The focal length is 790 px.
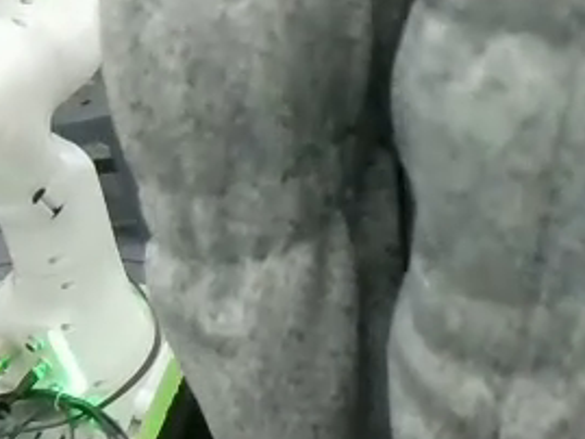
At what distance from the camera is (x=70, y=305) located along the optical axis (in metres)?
0.775

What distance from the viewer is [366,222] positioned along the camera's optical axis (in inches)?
2.89

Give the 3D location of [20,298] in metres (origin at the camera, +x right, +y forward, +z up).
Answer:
(-0.283, 0.784, -0.084)

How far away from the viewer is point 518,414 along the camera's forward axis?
0.066 metres

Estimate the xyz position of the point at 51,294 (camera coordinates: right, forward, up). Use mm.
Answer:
(-243, 767, -76)

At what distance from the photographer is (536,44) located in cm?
5.2

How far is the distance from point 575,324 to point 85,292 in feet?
2.478

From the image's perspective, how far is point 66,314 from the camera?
77.7 cm

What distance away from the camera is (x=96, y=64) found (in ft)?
2.445

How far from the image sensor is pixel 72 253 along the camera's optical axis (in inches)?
29.60

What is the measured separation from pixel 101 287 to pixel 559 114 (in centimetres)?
77.4

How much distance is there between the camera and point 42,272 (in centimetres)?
75.4

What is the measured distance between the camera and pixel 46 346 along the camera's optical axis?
78.6 centimetres

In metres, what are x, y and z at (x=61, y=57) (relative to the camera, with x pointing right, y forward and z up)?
(-0.217, 0.701, 0.144)
